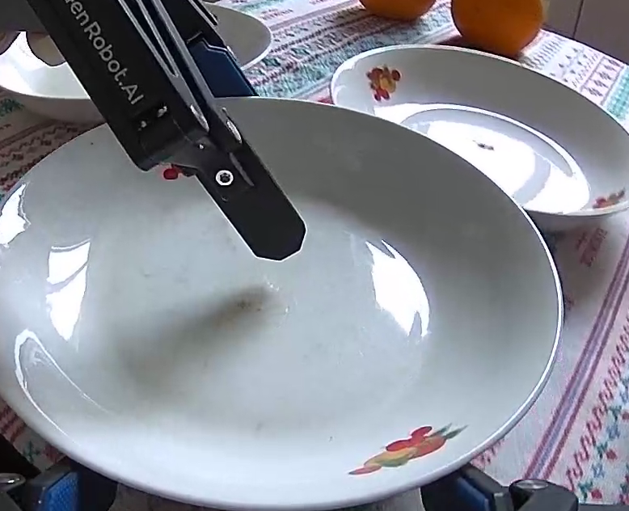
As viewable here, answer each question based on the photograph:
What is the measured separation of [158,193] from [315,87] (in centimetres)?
21.1

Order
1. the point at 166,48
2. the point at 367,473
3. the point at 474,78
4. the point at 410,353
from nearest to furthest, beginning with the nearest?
the point at 367,473
the point at 166,48
the point at 410,353
the point at 474,78

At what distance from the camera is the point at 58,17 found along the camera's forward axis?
0.126 meters

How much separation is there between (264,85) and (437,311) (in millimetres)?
245

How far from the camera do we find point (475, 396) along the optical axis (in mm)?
142

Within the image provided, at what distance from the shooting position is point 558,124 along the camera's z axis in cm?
35.0

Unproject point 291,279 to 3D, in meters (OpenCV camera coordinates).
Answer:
(-0.007, 0.007, 0.187)

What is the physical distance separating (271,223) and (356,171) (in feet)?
0.170

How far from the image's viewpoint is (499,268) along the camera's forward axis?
175 mm

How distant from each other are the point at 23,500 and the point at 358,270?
0.421 ft

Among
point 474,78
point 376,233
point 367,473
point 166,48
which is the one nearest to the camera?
point 367,473

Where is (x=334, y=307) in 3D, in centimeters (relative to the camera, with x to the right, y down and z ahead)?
(0.6, 1.6, 18.0)

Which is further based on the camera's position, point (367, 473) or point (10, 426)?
point (10, 426)

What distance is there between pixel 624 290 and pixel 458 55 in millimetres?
192

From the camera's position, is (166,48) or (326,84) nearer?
(166,48)

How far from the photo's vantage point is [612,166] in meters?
0.310

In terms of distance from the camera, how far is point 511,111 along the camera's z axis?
365 millimetres

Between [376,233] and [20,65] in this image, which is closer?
[376,233]

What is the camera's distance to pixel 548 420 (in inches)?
7.79

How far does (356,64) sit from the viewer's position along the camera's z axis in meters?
0.338

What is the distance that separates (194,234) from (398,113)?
0.642 feet

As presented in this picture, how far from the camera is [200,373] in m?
0.158

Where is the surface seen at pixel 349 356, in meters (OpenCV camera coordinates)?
(0.010, 0.028, 0.168)
